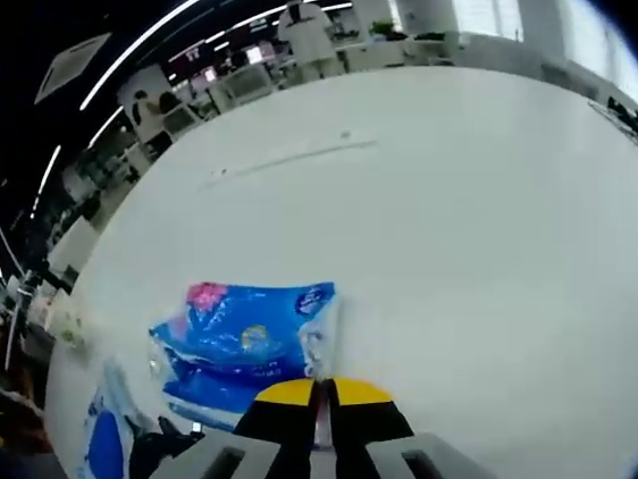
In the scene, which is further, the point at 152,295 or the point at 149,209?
the point at 149,209

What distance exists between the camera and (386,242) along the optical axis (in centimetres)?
18.0

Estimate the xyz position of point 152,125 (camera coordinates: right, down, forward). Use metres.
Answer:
(-1.987, -1.449, 2.161)

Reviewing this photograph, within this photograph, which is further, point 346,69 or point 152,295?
point 346,69

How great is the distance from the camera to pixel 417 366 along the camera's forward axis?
11.5 centimetres

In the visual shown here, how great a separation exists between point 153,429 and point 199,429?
59mm

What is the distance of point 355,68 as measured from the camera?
2.295 m

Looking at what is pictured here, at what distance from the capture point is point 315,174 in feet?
0.897

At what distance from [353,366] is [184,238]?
0.255m

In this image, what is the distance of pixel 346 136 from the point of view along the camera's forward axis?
320 millimetres

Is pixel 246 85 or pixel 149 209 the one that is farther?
pixel 246 85

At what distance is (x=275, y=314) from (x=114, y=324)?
26.2 centimetres

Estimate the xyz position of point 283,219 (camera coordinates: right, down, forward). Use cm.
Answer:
(-3.5, -2.0, 23.4)

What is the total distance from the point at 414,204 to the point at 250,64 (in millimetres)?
2447

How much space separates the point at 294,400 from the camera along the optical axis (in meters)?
0.076

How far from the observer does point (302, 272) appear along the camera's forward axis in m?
0.184

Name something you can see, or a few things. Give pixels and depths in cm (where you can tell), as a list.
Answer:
- table (454,208): 18.3 cm
- black cable (159,446)
- large packet (102,463)

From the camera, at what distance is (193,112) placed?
2018 millimetres
